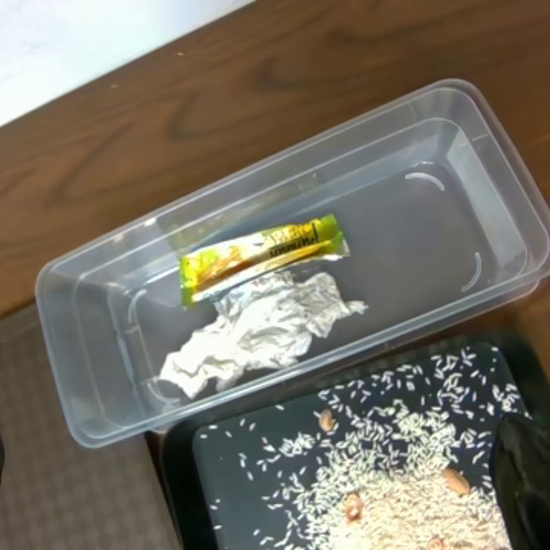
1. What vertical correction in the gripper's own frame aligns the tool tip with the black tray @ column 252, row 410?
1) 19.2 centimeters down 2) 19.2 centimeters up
1)
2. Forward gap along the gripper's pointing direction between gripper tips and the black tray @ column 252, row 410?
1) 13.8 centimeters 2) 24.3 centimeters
2)
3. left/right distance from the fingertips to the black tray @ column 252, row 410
0.8 centimeters right
